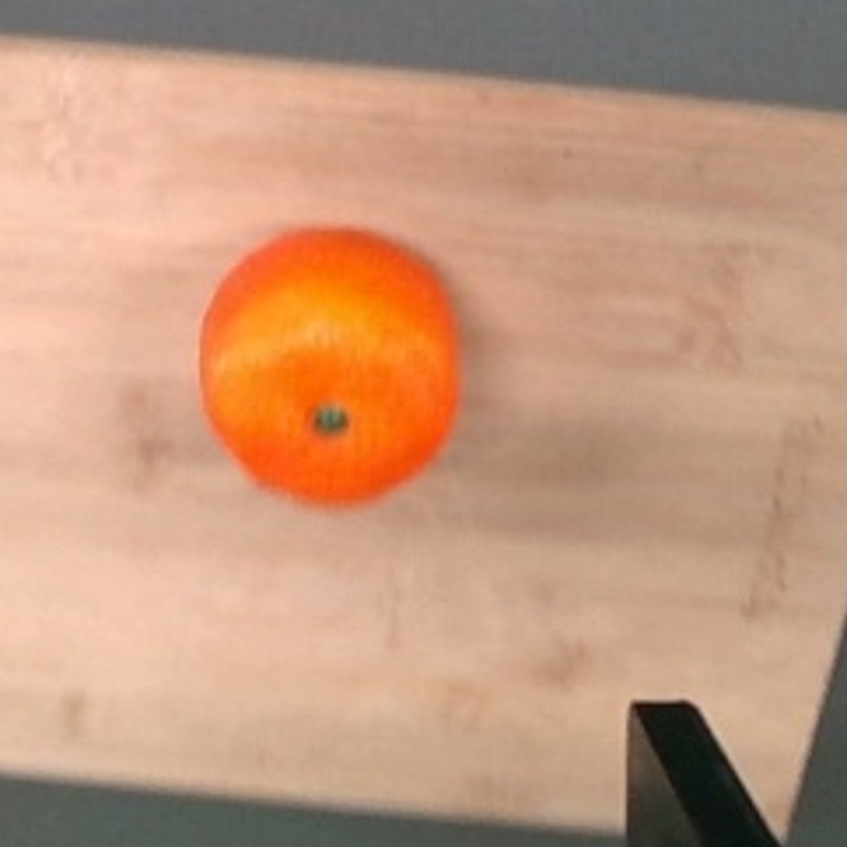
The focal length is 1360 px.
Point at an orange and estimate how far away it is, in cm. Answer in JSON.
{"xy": [330, 334], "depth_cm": 32.3}
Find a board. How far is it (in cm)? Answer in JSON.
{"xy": [26, 572], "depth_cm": 41.5}
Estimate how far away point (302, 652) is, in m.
0.421
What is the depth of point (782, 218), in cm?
36.3
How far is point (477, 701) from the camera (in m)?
0.425
